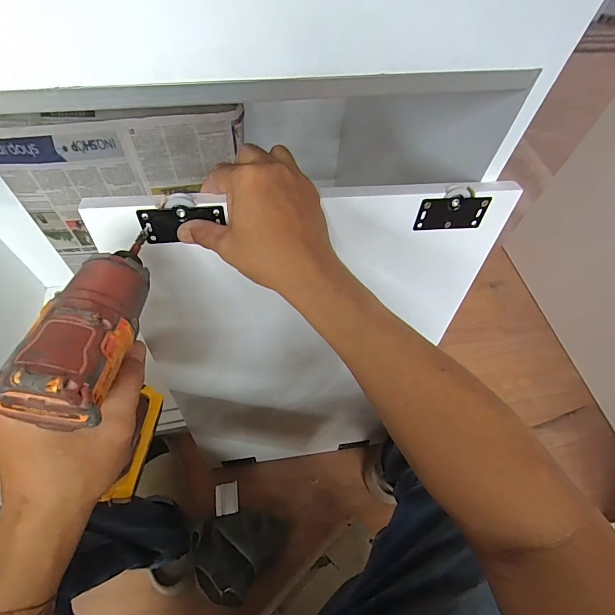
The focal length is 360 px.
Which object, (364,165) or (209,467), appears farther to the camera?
(209,467)

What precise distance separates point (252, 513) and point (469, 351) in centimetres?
72.4

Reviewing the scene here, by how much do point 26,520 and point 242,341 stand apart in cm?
27.6

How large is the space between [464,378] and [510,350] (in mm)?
912

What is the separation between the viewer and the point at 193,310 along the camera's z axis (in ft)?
1.35

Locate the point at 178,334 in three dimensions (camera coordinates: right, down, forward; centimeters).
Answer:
(-15.6, 3.2, 43.3)

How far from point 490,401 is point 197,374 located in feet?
1.29

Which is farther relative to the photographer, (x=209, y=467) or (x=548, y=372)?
(x=548, y=372)

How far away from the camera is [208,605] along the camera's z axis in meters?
0.67

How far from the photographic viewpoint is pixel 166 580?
683 mm

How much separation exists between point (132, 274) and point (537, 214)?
1.33 metres

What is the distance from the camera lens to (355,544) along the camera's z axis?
21.50 inches

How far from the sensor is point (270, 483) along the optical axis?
81.4cm

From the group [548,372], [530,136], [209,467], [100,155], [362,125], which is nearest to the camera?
[100,155]

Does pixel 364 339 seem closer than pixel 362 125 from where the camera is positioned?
Yes

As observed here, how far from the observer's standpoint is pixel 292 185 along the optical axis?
281 millimetres

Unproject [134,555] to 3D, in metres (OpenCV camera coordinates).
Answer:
(-0.281, 0.402, 0.580)

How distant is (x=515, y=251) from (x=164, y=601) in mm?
1535

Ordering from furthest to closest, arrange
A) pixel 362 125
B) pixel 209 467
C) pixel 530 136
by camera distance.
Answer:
pixel 530 136, pixel 209 467, pixel 362 125

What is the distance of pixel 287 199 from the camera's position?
0.892 ft

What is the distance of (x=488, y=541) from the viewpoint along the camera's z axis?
0.23m

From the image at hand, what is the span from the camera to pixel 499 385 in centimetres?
100.5

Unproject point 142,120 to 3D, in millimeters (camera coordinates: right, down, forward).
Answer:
(-242, -273, 522)
